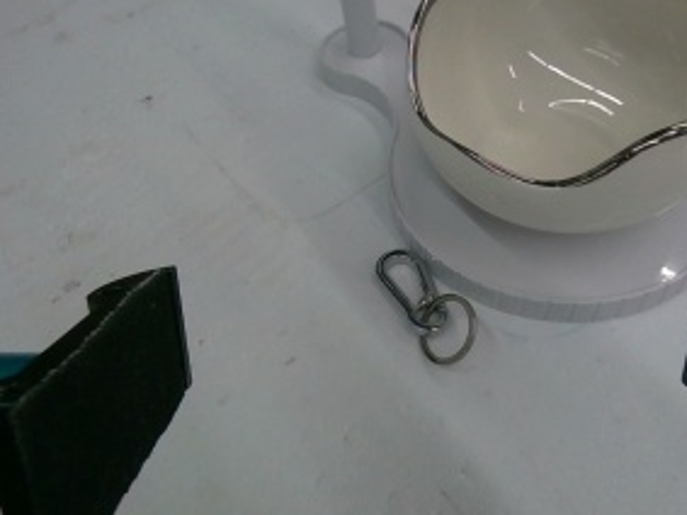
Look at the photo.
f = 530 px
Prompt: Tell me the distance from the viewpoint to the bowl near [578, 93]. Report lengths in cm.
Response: 24.3 centimeters

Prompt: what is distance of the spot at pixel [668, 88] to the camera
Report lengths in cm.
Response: 20.4 centimeters

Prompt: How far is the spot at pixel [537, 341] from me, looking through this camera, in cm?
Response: 21.9 centimeters

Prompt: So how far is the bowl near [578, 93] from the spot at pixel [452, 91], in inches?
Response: 2.6 inches

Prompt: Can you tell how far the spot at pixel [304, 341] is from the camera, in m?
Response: 0.239 meters

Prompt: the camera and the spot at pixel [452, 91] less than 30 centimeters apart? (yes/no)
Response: Yes

